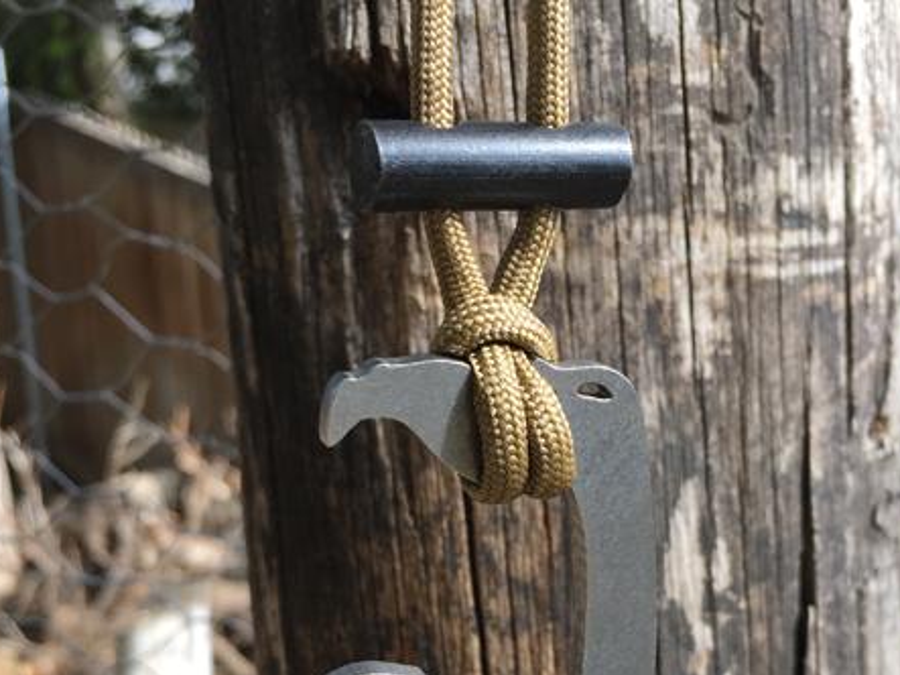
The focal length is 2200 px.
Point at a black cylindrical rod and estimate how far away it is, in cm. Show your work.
Location: (488, 165)
Edges: (352, 167), (632, 165)
Size in pixels = √((632 − 352)² + (167 − 165)²) = 280 px
True size ≈ 2.7 cm
Distance from the camera = focal length × true size ÷ size in pixels = 2200 × 2.7 ÷ 280 = 21.2 cm
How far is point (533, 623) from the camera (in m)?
0.235
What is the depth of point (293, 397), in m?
0.235
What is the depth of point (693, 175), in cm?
22.8
